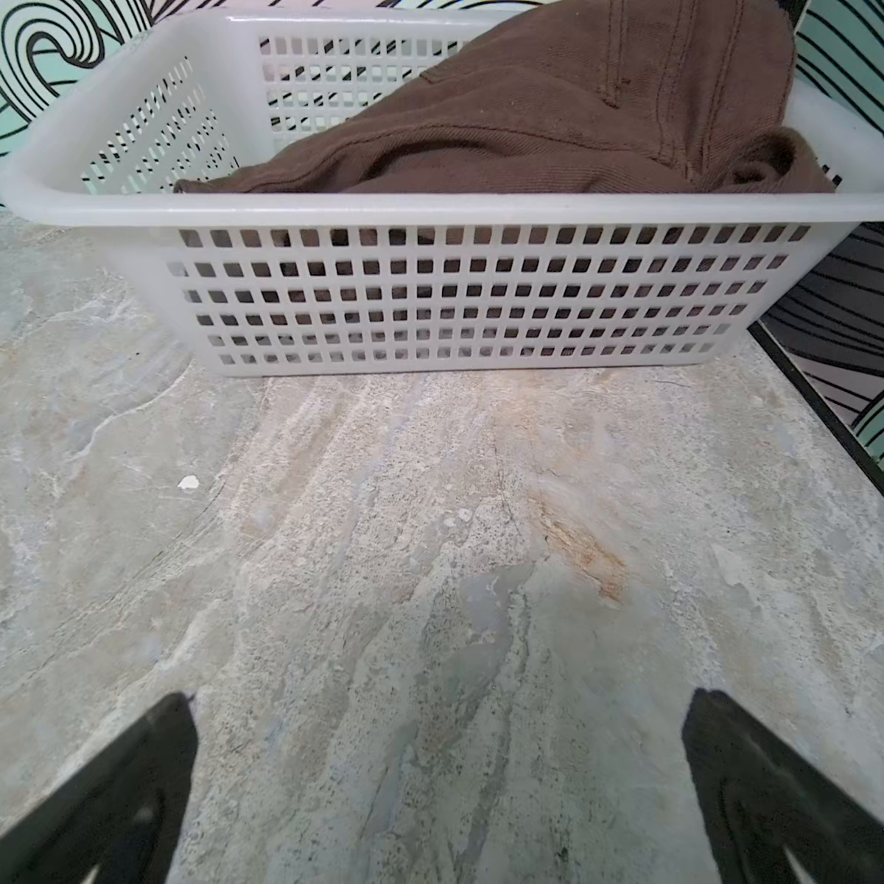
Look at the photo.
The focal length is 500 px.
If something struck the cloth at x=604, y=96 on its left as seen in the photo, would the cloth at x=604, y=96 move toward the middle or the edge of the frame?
the edge
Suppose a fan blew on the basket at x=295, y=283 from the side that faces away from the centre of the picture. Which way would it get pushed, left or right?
right
